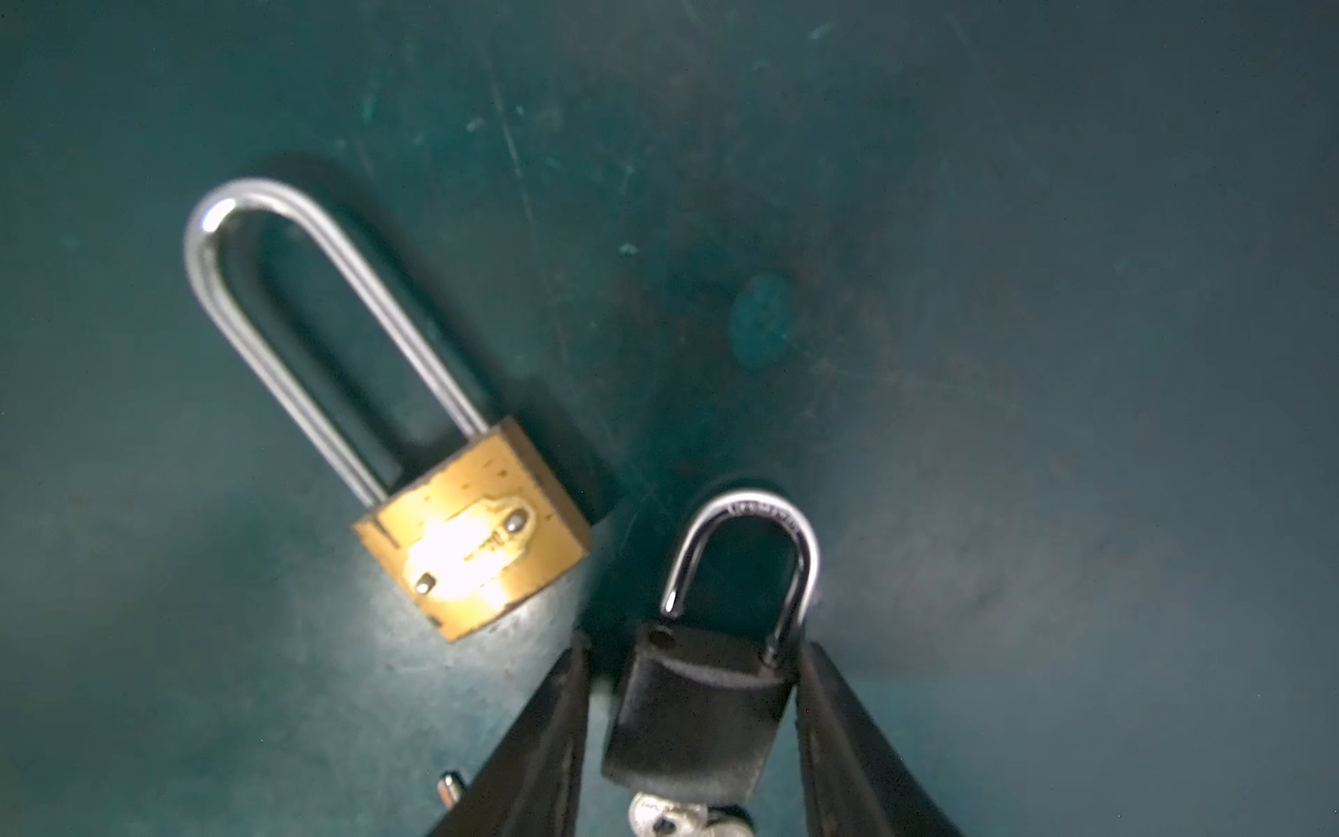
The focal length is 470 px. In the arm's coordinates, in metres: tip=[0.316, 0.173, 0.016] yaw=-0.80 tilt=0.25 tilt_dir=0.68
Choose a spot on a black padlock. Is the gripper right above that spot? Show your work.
Black padlock: at (688, 713)
Going straight down, the gripper lands at: (689, 672)
Gap right in the picture ≈ -0.001 m
Gap up in the picture ≈ -0.002 m
Picture right, in the arm's axes = (cos(yaw), sin(yaw)) = (cos(-0.80), sin(-0.80)) = (0.697, -0.717)
Picture up, in the arm's axes = (-sin(yaw), cos(yaw)) = (0.717, 0.697)
Move = gap right * picture right + gap up * picture up = -0.001 * (0.697, -0.717) + (-0.002) * (0.717, 0.697) = (-0.002, -0.001) m
Target = tip + move = (0.316, 0.173) + (-0.002, -0.001) = (0.314, 0.172) m
Distance to move = sqrt((-0.002)^2 + (-0.001)^2) = 0.002 m
Lined up (within 0.02 m)? 0.002 < 0.02, so yes
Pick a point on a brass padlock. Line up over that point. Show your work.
Brass padlock: at (471, 536)
Going straight down, the gripper lands at: (689, 672)
Gap right in the picture ≈ -0.037 m
Gap up in the picture ≈ 0.033 m
Picture right, in the arm's axes = (cos(yaw), sin(yaw)) = (cos(-0.80), sin(-0.80)) = (0.697, -0.717)
Picture up, in the arm's axes = (-sin(yaw), cos(yaw)) = (0.717, 0.697)
Move = gap right * picture right + gap up * picture up = -0.037 * (0.697, -0.717) + 0.033 * (0.717, 0.697) = (-0.002, 0.050) m
Target = tip + move = (0.316, 0.173) + (-0.002, 0.050) = (0.314, 0.223) m
Distance to move = sqrt((-0.002)^2 + 0.050^2) = 0.050 m
Lined up already (within 0.02 m)? 0.050 >= 0.02, so no
